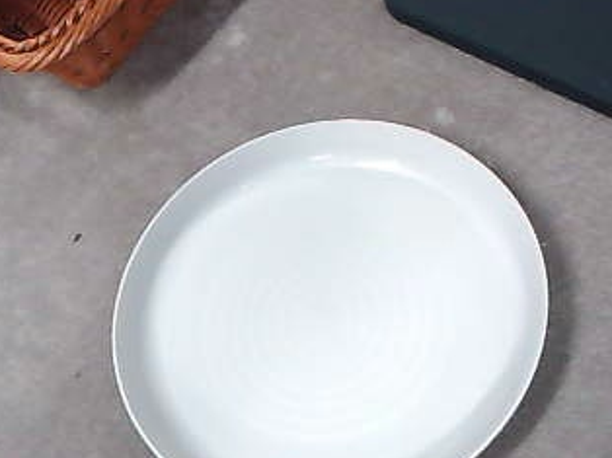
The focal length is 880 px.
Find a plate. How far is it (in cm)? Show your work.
Location: (334, 297)
Edges: (114, 320), (544, 320)
Size in the image = 544 − 114 = 430 px
Actual size ≈ 18.3 cm
Distance from the camera = focal length × actual size ÷ size in the image = 880 × 18.3 ÷ 430 = 37.5 cm
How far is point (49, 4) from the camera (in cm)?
51.9
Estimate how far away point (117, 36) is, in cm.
46.0
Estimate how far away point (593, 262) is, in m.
0.36
